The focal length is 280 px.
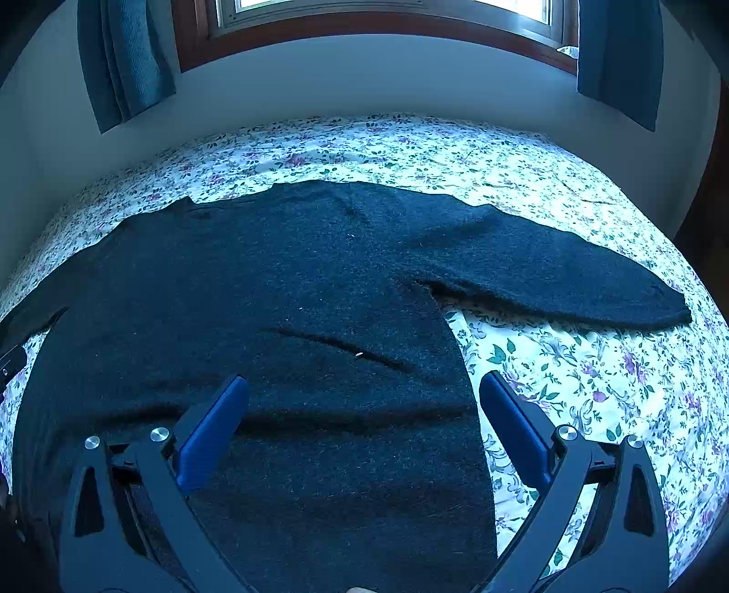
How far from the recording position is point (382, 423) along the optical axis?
14.2cm

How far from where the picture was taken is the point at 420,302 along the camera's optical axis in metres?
0.195

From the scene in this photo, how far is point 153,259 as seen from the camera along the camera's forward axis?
0.844 ft

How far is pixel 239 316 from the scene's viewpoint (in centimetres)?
19.7

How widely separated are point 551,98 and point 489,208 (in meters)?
0.709

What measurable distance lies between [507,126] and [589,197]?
0.429m

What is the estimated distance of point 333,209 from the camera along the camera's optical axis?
0.946 feet

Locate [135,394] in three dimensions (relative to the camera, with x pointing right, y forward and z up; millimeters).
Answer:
(-170, 148, -74)

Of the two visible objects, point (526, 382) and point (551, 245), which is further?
point (551, 245)

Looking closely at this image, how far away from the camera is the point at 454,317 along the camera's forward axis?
0.193 m

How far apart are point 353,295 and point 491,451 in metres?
0.140

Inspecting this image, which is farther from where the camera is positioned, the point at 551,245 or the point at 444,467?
the point at 551,245

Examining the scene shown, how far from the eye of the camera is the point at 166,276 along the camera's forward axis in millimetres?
236

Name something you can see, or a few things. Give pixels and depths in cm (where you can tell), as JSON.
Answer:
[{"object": "window", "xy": [387, 14]}, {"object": "sweater", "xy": [273, 297], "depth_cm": 20.8}]

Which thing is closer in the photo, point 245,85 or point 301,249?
point 301,249

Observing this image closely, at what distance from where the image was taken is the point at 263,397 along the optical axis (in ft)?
0.498

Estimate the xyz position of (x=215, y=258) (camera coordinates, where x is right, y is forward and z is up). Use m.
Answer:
(-0.146, 0.248, 0.036)

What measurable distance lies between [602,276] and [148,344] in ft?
1.386
